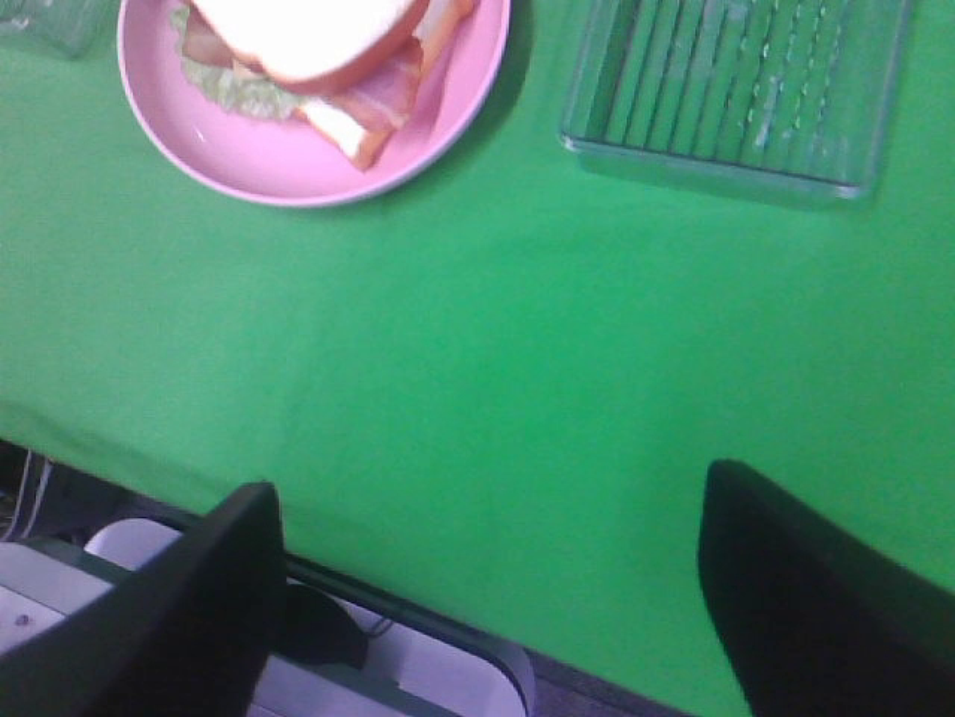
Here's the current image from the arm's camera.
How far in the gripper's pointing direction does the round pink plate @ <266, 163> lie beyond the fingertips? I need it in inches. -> roughly 12.0 in
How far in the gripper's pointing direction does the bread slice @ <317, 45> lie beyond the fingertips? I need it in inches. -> roughly 10.8 in
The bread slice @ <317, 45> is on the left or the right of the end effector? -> left
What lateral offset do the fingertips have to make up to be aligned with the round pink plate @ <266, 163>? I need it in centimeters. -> left by 10.6 cm
